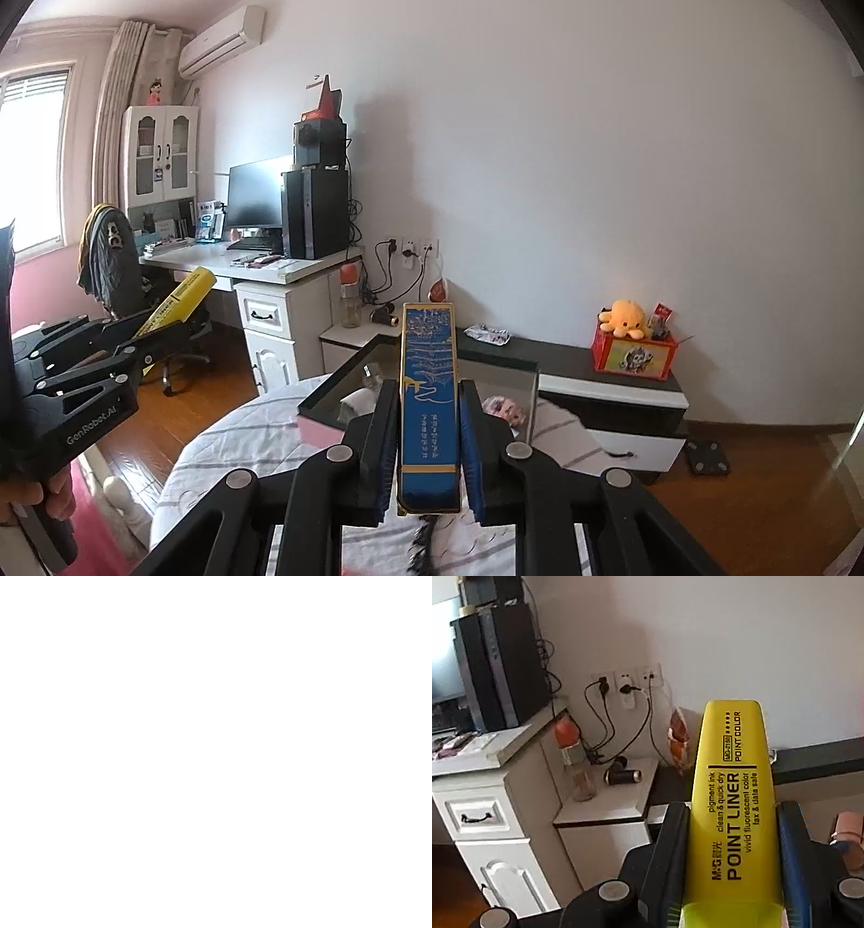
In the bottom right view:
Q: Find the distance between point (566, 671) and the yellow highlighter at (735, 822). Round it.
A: 1.42 metres.
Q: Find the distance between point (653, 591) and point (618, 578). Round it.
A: 0.13 metres.
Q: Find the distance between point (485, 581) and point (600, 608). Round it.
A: 0.43 metres.
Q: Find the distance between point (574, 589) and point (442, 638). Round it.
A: 0.55 metres.
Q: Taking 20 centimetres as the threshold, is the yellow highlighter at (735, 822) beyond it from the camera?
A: Nope.
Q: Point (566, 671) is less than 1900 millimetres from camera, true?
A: Yep.
